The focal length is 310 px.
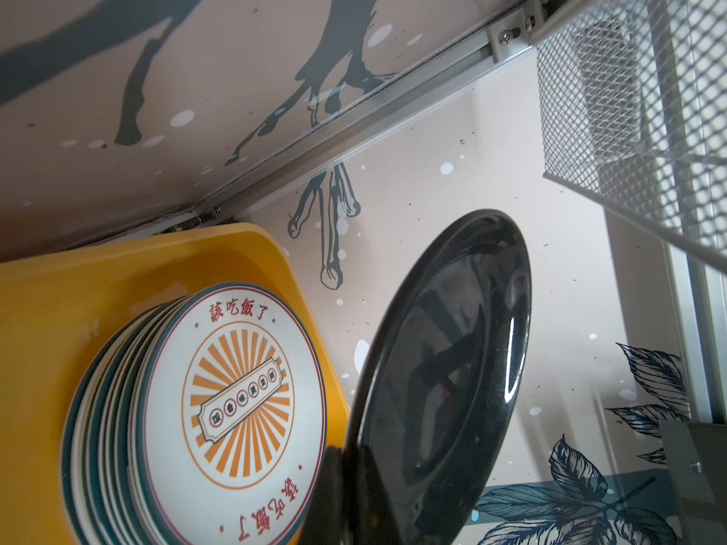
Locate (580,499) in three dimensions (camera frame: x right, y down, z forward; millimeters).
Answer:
(331, 326, 499)

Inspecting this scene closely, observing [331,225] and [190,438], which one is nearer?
[190,438]

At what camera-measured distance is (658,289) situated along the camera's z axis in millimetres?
347

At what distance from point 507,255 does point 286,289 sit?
0.702ft

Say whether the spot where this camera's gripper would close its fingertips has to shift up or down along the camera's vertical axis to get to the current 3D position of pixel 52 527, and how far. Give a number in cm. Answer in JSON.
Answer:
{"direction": "down", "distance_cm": 8.1}

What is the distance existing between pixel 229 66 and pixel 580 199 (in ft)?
1.126

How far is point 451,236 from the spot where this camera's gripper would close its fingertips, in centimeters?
7.4

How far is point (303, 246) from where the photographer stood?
40.0 centimetres

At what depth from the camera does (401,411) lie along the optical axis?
0.408 ft

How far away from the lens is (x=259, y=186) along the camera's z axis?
1.150 ft

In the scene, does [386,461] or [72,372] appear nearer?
[386,461]

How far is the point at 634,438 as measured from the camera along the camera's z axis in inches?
17.12

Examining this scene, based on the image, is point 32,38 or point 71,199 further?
point 71,199

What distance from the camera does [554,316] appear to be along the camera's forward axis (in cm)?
38.3

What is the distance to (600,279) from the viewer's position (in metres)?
0.355

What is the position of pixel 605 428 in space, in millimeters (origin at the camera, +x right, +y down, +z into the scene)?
(325, 196, 436)

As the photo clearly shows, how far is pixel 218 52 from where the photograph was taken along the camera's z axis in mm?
99

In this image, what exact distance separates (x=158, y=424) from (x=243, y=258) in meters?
0.147

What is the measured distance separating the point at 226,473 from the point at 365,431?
18.2cm

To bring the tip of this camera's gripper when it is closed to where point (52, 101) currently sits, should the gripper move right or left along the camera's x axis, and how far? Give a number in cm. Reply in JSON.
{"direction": "left", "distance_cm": 8.3}

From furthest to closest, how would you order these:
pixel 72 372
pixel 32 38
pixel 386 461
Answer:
pixel 72 372
pixel 386 461
pixel 32 38

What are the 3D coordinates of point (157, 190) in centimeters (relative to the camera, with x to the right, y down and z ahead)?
(-15.7, -5.8, 22.3)

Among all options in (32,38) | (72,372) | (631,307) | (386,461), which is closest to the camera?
(32,38)

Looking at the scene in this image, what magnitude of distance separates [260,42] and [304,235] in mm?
292

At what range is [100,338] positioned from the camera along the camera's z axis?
0.200 m

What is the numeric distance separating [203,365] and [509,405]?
19.7 cm

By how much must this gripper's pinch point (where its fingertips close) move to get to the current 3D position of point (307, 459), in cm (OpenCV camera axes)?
(-4.4, 10.6, 17.8)
